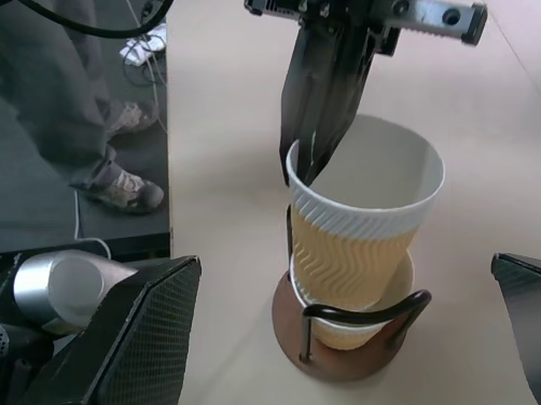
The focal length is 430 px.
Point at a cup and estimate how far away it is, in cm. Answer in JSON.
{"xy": [357, 219], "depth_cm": 17.1}
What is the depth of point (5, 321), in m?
0.390
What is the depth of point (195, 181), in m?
0.389
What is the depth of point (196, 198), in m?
0.381
